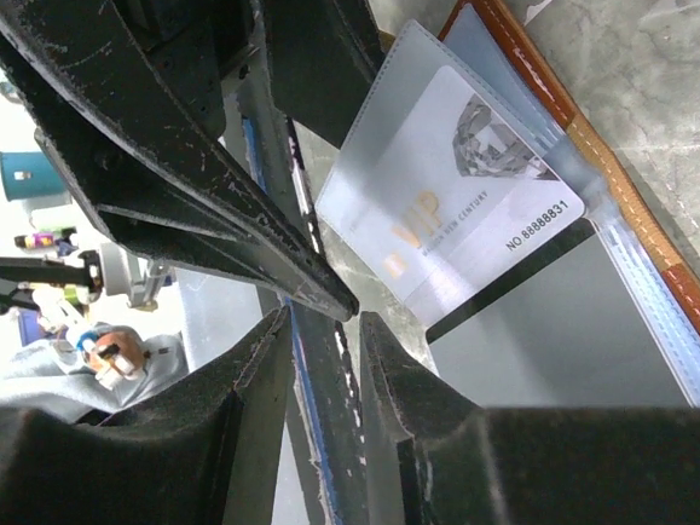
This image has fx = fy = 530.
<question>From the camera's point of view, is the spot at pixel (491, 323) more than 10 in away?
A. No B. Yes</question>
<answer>A</answer>
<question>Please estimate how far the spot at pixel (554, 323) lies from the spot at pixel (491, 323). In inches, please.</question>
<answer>1.0 in.</answer>
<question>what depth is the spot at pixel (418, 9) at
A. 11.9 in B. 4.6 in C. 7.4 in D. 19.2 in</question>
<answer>C</answer>
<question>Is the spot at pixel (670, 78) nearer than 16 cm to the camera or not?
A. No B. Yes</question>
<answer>B</answer>
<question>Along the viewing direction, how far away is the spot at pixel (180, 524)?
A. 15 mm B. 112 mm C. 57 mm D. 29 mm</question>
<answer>C</answer>
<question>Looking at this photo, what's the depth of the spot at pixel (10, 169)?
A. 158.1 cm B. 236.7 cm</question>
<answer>B</answer>
